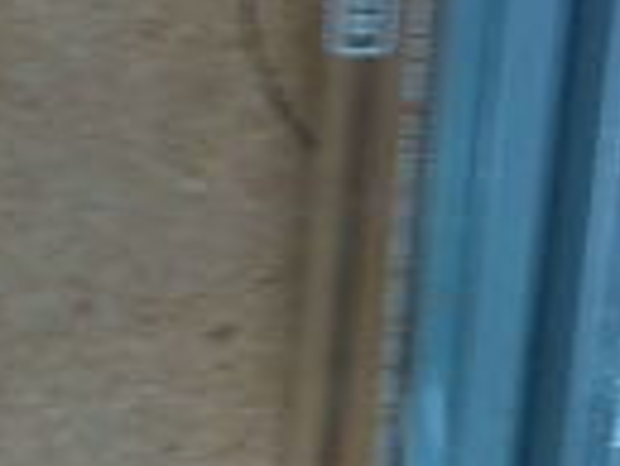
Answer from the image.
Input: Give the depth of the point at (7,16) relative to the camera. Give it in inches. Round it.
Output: 11 inches
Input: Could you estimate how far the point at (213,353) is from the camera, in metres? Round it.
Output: 0.33 metres
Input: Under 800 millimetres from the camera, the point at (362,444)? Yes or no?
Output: Yes
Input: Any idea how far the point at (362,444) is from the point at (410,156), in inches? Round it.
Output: 3 inches
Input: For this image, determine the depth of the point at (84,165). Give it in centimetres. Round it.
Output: 31 centimetres
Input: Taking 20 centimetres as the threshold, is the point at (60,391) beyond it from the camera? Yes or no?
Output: Yes
